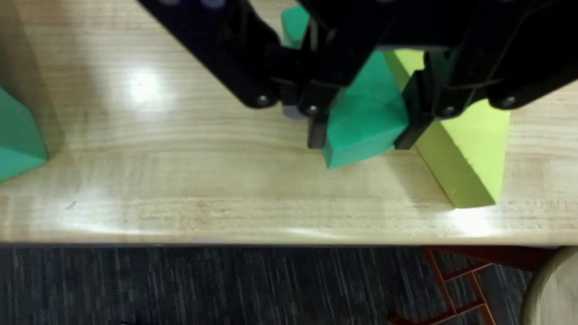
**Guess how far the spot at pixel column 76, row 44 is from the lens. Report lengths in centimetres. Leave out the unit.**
24.8

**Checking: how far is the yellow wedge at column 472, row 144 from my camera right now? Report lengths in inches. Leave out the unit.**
8.3

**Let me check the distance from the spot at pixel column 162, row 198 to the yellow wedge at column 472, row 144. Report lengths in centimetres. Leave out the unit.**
20.9

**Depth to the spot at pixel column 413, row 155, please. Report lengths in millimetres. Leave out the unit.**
248

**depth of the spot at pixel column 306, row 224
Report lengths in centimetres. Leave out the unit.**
23.4

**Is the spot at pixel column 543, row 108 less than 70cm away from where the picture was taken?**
yes

